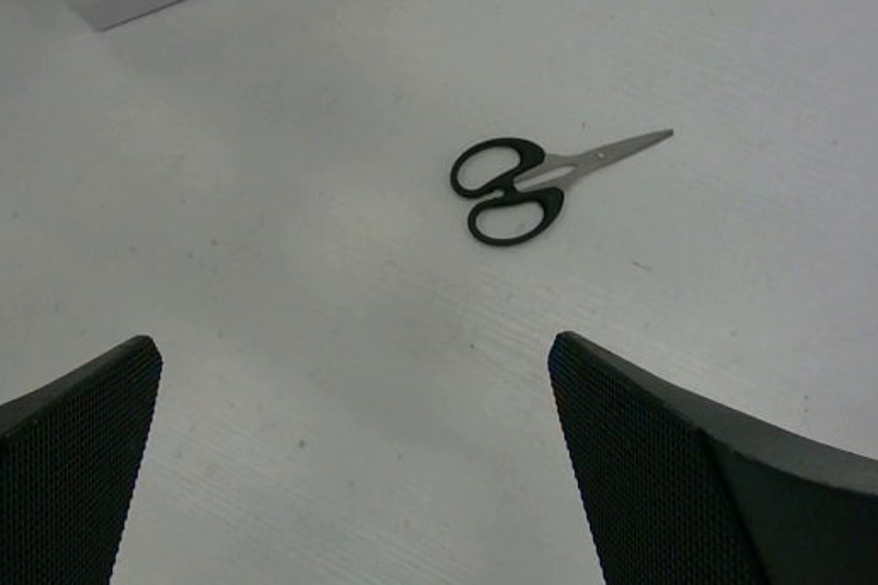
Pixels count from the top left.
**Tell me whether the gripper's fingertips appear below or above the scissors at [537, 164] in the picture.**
Below

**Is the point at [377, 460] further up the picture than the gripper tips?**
No

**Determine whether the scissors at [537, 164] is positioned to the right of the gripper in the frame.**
Yes

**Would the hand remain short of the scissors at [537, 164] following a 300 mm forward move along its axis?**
No

